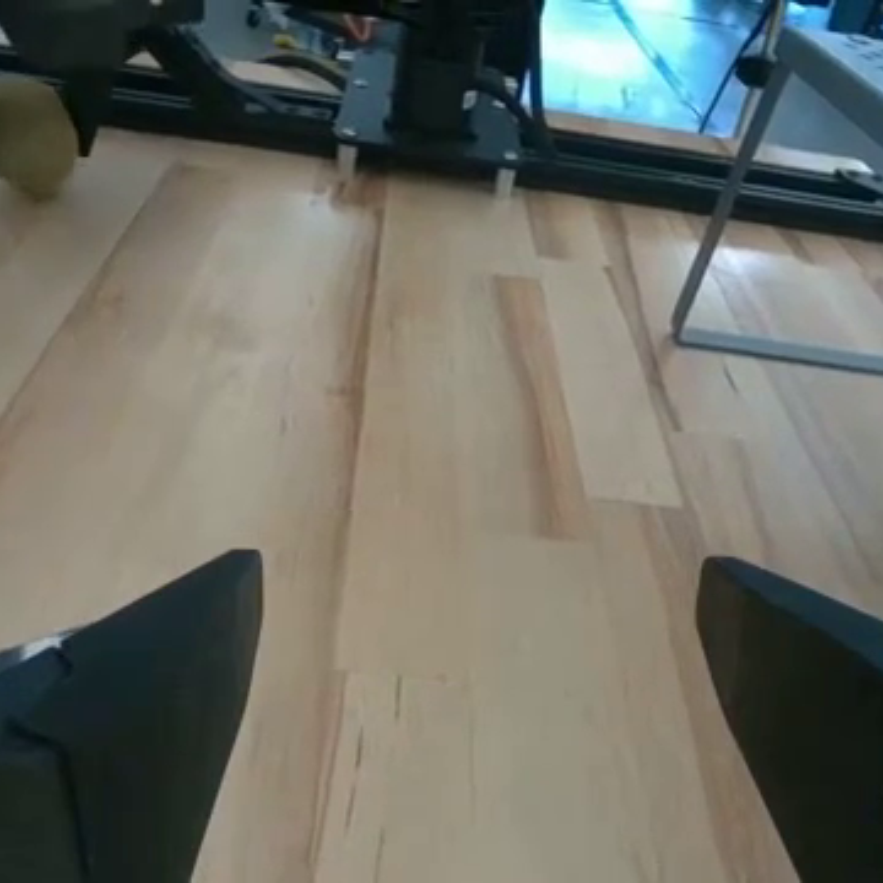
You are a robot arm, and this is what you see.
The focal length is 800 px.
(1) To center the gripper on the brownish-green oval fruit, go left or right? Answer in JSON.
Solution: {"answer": "left"}
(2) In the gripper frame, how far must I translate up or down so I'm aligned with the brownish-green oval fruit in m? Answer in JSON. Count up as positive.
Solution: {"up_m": 0.062}
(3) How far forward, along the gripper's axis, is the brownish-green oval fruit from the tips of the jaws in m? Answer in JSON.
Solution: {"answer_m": 0.353}
